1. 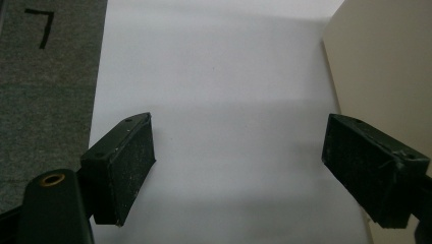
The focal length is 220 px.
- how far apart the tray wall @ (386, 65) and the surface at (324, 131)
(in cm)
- Around 4.3 cm.
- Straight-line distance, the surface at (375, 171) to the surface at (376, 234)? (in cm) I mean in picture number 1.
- approx 6.1 cm
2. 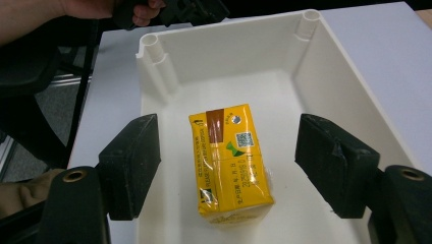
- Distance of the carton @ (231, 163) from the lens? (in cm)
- Roughly 12.4 cm from the viewpoint.
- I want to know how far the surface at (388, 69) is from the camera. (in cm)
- The surface at (388, 69) sits about 28.7 cm away.
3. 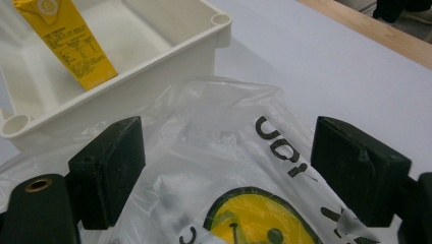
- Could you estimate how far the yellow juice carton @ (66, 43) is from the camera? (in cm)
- Estimated at 21.3 cm.
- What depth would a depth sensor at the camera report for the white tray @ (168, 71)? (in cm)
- Looks like 18.8 cm.
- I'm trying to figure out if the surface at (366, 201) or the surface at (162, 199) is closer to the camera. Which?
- Looks like the surface at (366, 201).
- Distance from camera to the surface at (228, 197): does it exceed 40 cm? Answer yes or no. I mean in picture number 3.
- No.
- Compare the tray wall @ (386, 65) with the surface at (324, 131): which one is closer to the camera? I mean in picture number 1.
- Looks like the tray wall @ (386, 65).
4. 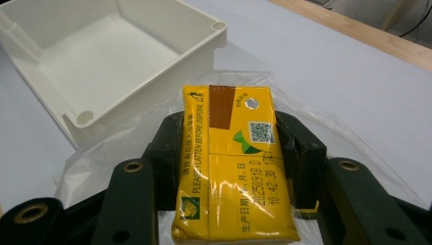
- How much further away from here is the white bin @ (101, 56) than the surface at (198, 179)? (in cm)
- That's about 27.9 cm.
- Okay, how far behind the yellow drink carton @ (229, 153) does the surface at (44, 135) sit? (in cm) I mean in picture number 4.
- Approximately 19.7 cm.
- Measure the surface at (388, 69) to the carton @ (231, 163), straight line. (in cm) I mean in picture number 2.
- 28.7 cm
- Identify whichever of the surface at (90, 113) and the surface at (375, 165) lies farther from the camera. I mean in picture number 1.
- I think the surface at (90, 113).
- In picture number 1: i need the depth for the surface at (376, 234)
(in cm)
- Roughly 10.4 cm.
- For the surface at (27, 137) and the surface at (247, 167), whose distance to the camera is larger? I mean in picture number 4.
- The surface at (27, 137) is the farther one.
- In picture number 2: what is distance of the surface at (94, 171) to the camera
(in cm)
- Around 6.7 cm.
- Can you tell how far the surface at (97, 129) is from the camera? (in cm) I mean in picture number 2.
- Looks like 27.2 cm.
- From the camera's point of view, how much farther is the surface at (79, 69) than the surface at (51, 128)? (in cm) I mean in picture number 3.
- The surface at (79, 69) sits 8.6 cm further back.
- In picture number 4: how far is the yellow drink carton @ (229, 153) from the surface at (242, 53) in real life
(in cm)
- They're about 28.6 cm apart.
